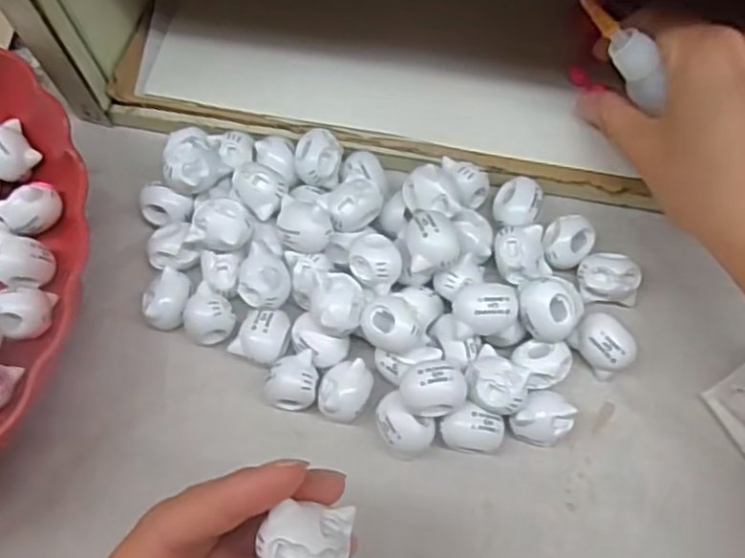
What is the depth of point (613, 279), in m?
0.29
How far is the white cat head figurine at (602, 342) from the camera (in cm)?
28.6
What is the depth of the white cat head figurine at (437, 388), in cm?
26.5
